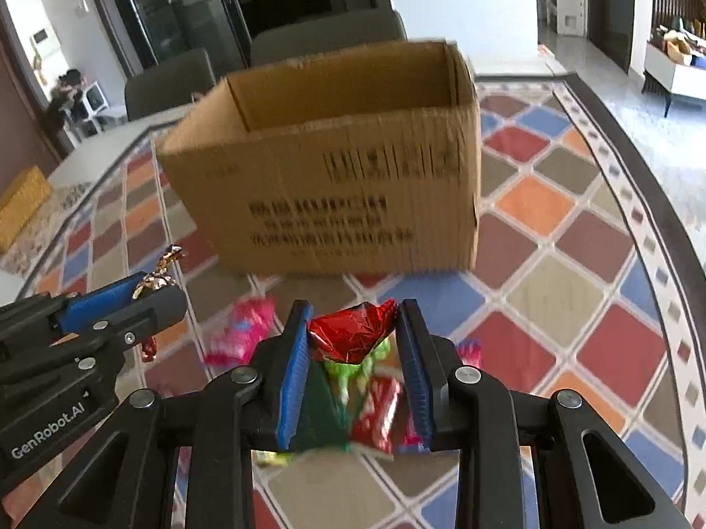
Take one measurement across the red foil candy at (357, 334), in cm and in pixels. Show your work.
Real size ≈ 1.8 cm
Edges: (348, 307), (365, 359)
Size in pixels = sqrt((365 - 348)^2 + (359 - 307)^2) = 55 px
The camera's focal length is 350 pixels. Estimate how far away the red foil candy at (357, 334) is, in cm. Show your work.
Distance = focal length * real size / size in pixels = 350 * 1.8 / 55 = 11.5 cm
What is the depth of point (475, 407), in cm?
6.4
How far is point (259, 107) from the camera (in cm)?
34.5
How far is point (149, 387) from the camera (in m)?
0.251
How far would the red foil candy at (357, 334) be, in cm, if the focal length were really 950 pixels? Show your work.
Distance = focal length * real size / size in pixels = 950 * 1.8 / 55 = 31.1 cm
